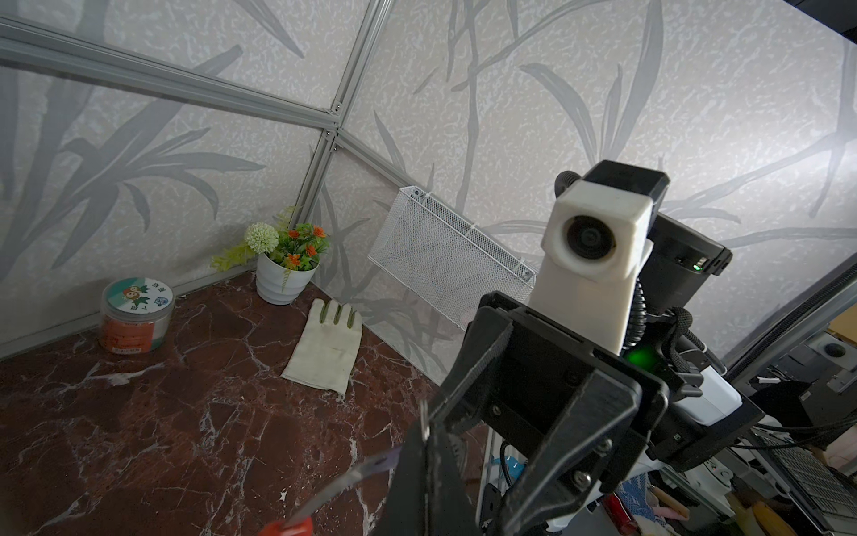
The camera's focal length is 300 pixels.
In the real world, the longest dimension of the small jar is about 4 in.
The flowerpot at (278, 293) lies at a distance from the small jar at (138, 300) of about 10 in.
